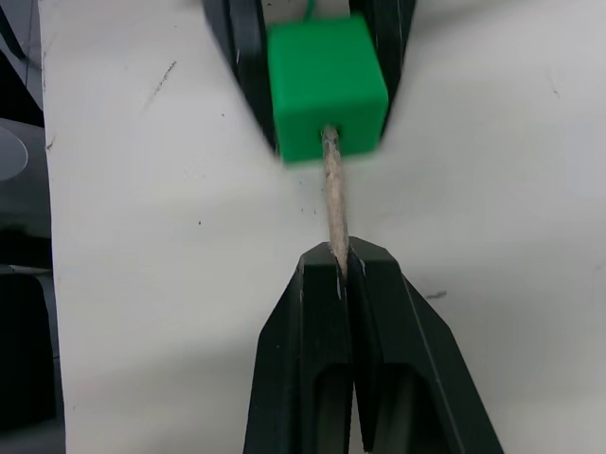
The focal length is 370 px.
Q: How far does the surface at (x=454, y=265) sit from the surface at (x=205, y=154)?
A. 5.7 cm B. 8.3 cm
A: B
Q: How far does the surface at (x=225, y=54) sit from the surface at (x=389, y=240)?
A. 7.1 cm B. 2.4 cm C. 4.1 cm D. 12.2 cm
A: A
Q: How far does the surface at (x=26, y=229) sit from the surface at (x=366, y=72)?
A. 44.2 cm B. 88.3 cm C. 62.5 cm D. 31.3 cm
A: D
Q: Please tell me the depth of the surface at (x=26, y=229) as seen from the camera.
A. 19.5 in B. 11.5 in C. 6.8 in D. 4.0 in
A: B
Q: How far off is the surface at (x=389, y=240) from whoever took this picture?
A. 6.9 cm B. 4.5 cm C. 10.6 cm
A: C
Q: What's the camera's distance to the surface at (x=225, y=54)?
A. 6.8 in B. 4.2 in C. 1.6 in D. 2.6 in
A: B
